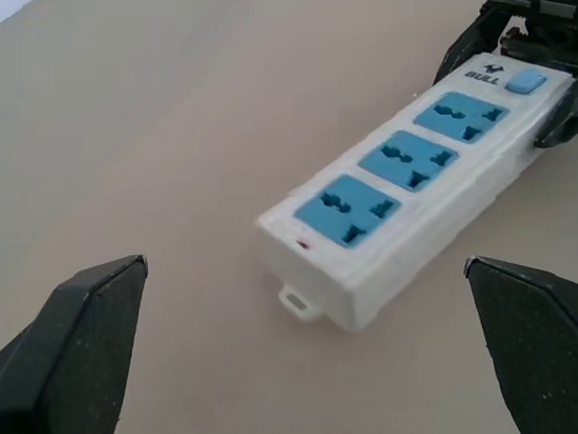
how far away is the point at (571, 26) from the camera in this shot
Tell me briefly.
26.2 cm.

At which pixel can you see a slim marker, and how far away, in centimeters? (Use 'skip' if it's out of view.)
skip

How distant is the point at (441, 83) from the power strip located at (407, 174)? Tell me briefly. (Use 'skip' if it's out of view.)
Roughly 7.7 cm in a straight line.

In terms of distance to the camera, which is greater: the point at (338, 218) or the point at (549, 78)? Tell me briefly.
The point at (549, 78) is more distant.

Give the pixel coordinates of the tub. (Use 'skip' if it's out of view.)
skip

